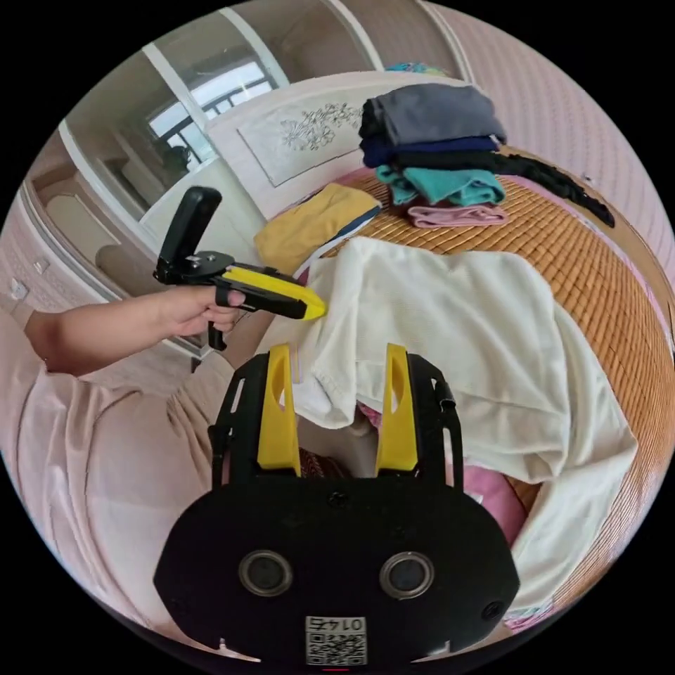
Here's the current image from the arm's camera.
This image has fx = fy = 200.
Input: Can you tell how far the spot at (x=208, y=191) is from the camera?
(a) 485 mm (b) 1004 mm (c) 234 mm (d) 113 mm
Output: (d) 113 mm
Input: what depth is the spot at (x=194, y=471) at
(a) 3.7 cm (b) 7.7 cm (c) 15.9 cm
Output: (c) 15.9 cm
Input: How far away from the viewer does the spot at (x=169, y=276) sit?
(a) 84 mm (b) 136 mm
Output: (b) 136 mm
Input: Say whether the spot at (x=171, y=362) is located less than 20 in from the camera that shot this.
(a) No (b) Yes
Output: (a) No
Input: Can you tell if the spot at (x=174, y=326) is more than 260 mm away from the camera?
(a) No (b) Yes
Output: (a) No
